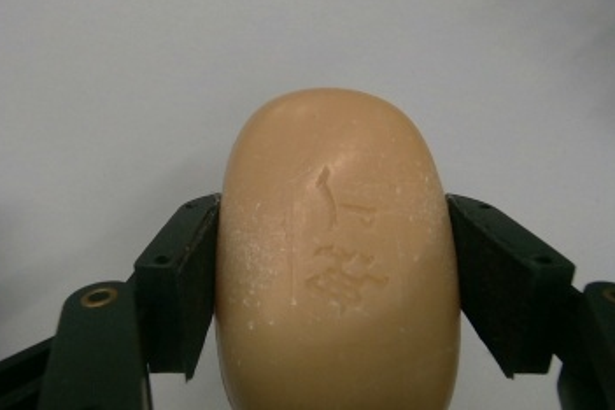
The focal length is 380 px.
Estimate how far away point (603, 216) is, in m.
0.181
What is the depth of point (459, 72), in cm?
22.5
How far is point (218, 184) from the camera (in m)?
0.188
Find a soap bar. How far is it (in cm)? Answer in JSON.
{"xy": [337, 303], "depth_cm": 7.2}
